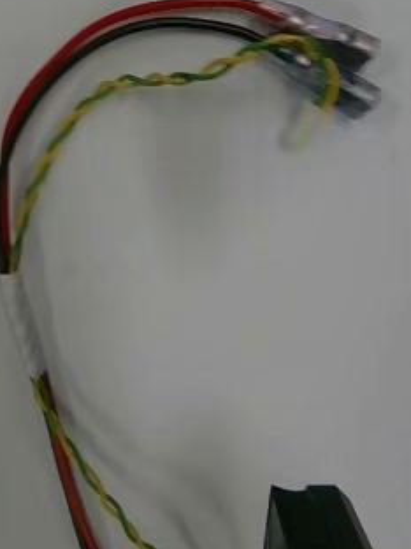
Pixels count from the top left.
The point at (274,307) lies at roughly 14.5 centimetres from the camera.
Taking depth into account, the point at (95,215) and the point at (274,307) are 4.1 centimetres apart.
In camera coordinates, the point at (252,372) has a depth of 15.1 centimetres.
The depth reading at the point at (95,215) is 13.5 centimetres.
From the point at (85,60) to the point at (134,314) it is 5.2 centimetres.
